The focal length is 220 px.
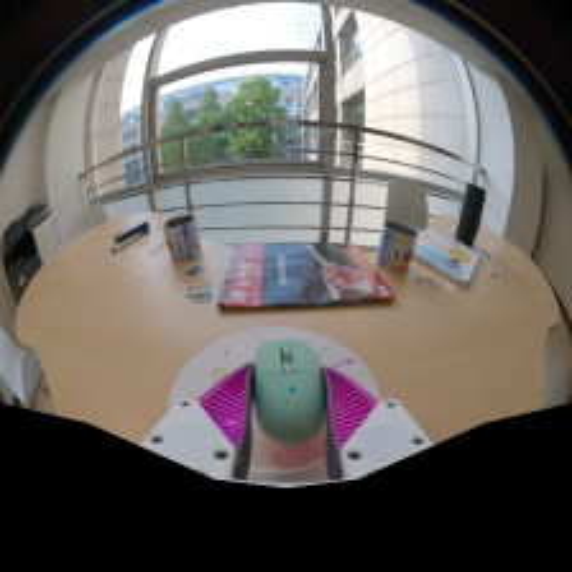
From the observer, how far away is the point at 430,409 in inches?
7.43

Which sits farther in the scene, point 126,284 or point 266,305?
point 126,284

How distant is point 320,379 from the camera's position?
5.46 inches

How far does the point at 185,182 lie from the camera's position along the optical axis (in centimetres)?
155.1

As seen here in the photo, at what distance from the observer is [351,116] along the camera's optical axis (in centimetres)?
134.0

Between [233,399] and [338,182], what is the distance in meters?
1.793

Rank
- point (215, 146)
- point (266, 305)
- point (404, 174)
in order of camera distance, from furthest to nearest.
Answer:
point (404, 174) → point (215, 146) → point (266, 305)

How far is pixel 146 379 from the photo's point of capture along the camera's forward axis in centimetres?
22.5

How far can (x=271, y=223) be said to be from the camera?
182.6 centimetres

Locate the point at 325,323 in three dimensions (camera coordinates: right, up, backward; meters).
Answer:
(0.056, -0.054, -0.313)

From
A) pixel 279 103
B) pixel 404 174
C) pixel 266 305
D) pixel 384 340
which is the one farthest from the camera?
pixel 404 174

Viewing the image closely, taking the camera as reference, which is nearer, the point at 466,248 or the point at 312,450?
the point at 312,450

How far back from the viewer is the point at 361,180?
5.181 ft

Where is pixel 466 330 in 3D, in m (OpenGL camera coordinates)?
(0.306, -0.077, -0.280)

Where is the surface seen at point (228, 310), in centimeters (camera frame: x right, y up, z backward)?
(-8.9, -3.8, -33.5)

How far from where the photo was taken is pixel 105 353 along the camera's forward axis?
9.61 inches

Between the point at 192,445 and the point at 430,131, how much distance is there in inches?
121.98

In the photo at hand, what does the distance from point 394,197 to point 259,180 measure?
102.3 centimetres

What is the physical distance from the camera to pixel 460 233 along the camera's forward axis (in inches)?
21.96

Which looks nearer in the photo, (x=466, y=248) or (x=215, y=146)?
(x=466, y=248)

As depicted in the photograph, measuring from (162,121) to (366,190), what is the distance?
6.146 feet

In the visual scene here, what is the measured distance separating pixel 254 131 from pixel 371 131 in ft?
2.915

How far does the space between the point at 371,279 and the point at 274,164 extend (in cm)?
154.6
